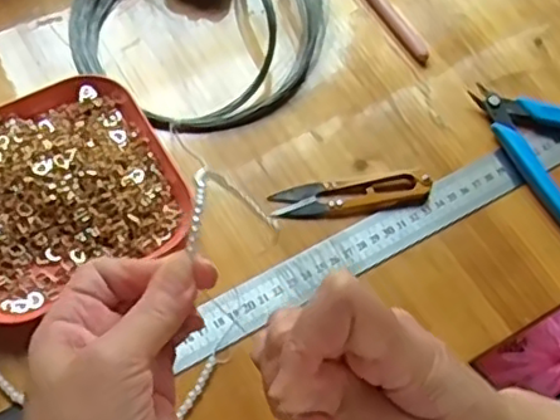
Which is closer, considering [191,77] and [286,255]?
[286,255]

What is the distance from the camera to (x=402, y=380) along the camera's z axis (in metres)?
0.27

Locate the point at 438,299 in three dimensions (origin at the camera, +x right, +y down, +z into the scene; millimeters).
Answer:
(94, 53, 453)

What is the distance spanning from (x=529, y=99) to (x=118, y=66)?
28.3cm

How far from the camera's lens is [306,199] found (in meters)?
0.47

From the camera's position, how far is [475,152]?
0.50 meters

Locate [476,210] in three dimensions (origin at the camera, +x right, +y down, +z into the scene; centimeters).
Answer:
(12.5, 0.0, 48.2)

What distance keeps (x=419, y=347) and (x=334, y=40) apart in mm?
313

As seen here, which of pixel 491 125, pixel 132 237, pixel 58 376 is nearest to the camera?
pixel 58 376

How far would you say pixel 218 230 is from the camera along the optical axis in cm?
46.2

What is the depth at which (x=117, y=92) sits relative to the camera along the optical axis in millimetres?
492

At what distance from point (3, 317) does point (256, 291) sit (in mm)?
144

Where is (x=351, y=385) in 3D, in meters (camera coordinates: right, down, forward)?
(0.027, 0.065, 0.283)

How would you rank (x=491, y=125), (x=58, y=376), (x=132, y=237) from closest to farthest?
(x=58, y=376) → (x=132, y=237) → (x=491, y=125)

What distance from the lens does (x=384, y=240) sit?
46.8 centimetres

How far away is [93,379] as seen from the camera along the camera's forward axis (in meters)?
0.27

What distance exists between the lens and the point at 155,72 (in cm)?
51.6

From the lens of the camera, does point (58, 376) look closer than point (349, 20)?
Yes

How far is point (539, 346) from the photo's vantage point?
3.384 ft

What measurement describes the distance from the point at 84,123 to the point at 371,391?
280mm

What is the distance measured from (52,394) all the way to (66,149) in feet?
0.72

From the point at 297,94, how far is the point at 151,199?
132 mm

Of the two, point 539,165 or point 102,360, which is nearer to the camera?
point 102,360
